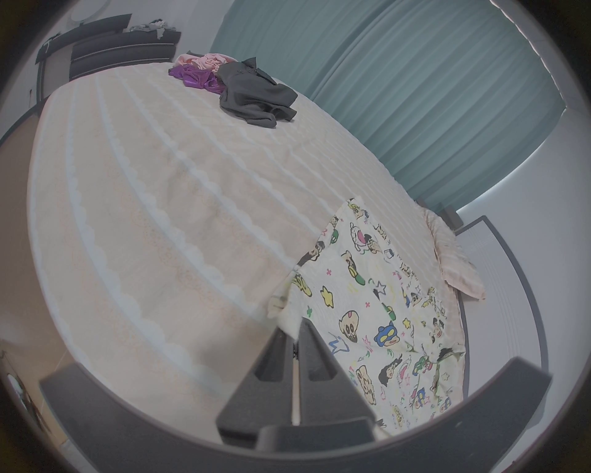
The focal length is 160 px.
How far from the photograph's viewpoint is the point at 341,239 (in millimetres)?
270

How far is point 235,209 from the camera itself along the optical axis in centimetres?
19.4

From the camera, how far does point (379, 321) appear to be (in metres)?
0.20

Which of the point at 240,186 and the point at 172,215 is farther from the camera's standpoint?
the point at 240,186

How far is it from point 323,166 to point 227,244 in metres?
0.33

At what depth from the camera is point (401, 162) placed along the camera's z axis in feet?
3.87

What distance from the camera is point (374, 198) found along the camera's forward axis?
496mm

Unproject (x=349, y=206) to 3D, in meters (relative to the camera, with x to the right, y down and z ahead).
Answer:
(0.120, -0.065, 0.337)

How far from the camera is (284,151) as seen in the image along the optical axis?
0.33 metres

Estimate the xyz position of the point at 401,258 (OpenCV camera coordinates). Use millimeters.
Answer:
(298, 62, 391)

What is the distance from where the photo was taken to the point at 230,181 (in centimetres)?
21.1

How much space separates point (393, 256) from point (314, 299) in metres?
0.29

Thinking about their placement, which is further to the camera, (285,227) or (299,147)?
(299,147)

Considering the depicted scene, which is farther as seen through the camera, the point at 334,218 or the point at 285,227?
the point at 334,218

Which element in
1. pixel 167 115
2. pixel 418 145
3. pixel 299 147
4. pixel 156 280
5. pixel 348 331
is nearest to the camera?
pixel 156 280

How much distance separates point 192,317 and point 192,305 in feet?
0.04

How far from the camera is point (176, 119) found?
21.2 centimetres

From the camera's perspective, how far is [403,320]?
248 mm

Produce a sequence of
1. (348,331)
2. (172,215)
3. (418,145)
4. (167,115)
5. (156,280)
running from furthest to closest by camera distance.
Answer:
(418,145)
(167,115)
(348,331)
(172,215)
(156,280)

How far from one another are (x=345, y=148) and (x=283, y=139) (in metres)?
0.40

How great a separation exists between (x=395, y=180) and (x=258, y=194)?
3.695 ft

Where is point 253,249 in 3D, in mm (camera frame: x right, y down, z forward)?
(-47, 16, 181)

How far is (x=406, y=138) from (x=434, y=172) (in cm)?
41.0
